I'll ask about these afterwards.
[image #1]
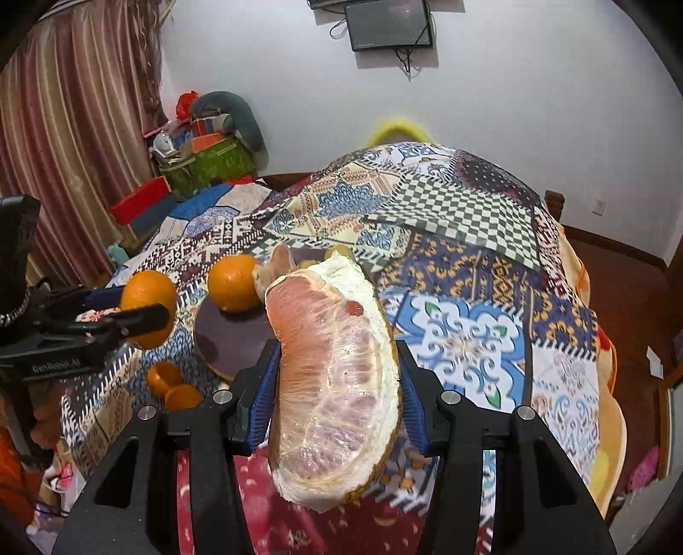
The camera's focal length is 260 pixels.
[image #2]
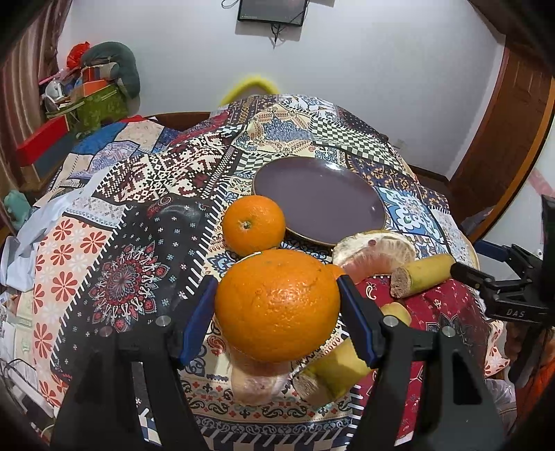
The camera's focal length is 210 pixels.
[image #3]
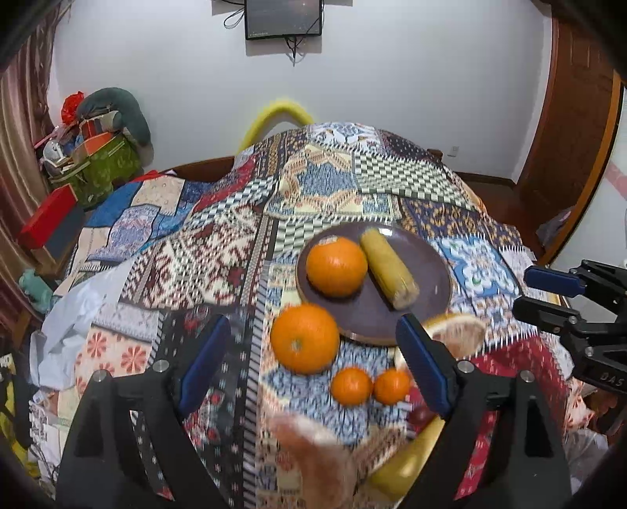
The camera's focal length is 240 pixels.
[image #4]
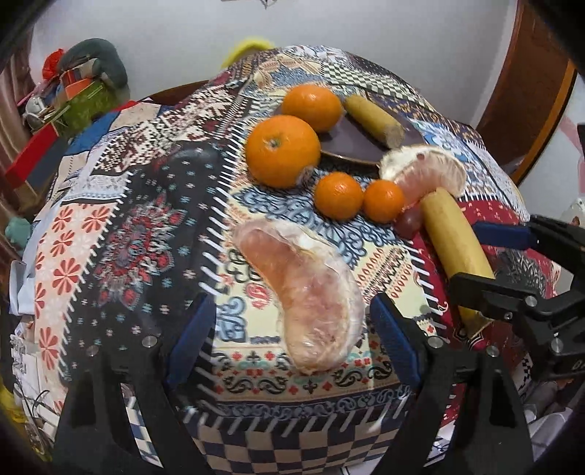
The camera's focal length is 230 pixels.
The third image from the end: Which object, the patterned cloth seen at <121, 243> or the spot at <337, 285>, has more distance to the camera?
patterned cloth seen at <121, 243>
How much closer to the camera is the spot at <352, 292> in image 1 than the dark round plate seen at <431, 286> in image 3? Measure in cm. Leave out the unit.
15.1
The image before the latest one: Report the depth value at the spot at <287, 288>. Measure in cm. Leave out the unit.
27.9
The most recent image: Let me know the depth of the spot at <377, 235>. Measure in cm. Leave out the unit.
15.7
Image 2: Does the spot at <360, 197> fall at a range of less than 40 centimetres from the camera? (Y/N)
Y
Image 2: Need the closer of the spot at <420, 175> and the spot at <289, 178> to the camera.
spot at <289, 178>
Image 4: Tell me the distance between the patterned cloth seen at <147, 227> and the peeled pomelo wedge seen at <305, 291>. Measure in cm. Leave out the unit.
12.9
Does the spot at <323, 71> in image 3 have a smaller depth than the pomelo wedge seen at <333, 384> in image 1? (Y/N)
N
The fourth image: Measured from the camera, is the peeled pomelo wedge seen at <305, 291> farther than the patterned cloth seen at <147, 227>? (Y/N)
N
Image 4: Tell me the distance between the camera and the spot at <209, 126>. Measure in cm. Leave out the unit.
23.4
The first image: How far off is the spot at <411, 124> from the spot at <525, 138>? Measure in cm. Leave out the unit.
61.7
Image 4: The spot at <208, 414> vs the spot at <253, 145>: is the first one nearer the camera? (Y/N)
Y
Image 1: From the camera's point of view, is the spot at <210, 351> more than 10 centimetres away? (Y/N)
Y
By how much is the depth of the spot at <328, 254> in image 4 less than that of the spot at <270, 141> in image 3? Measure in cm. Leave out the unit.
54.2
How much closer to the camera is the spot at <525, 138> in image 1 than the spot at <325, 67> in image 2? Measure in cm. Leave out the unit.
22.6
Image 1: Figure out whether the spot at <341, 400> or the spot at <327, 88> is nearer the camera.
spot at <341, 400>
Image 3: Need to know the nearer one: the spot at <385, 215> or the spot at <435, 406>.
spot at <435, 406>
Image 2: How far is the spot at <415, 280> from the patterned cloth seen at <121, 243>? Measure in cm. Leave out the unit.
33.5
